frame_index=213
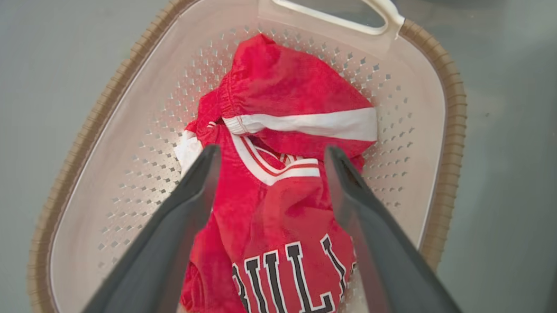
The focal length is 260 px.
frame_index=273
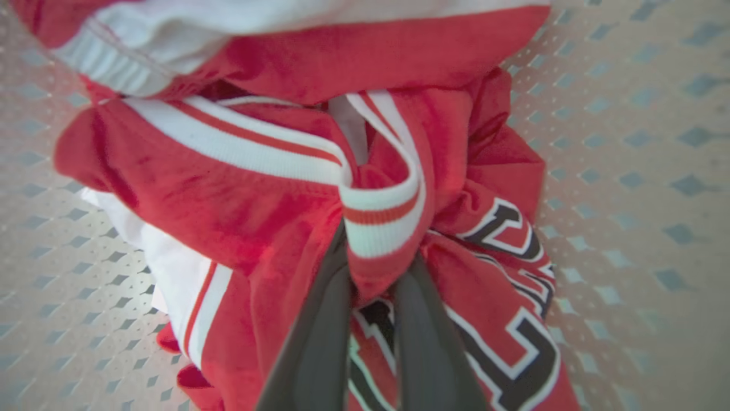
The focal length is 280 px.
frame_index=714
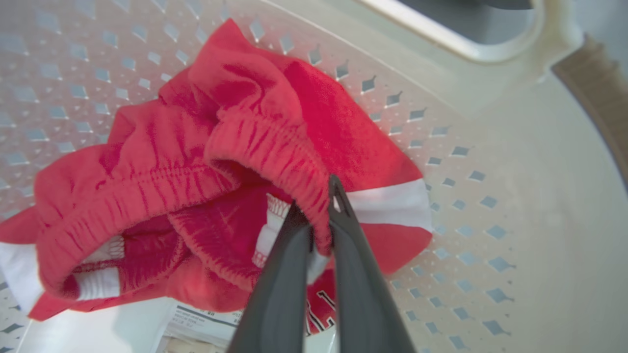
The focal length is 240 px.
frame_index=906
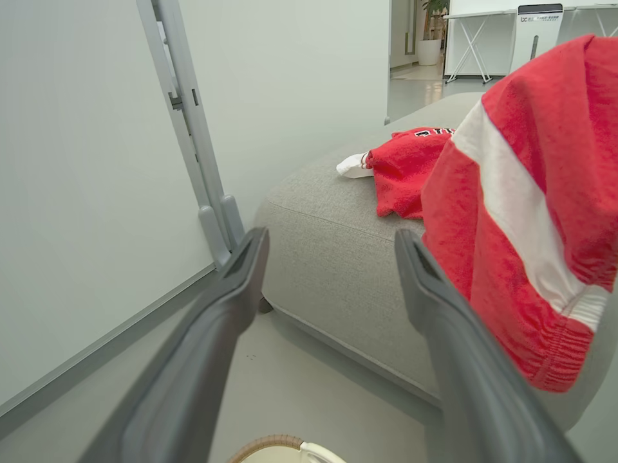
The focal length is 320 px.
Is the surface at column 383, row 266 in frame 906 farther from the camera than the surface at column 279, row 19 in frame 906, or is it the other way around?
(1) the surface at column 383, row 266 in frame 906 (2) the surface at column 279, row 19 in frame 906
(2)
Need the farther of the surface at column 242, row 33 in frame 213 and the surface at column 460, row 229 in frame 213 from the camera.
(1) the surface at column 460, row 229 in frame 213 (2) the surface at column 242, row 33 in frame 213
(1)
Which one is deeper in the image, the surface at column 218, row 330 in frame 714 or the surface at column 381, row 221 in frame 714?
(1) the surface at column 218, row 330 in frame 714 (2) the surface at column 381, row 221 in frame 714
(1)
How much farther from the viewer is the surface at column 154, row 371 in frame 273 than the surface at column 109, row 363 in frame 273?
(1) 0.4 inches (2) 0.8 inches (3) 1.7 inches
(2)
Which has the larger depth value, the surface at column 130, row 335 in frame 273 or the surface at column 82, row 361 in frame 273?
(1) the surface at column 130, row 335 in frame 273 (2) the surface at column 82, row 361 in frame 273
(1)
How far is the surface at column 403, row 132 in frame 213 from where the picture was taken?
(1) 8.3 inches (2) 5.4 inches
(1)
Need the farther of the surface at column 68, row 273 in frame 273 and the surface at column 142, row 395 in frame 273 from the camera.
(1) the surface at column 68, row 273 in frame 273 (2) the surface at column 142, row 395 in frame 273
(2)
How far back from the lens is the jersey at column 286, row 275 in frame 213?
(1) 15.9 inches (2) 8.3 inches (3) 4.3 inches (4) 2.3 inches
(2)
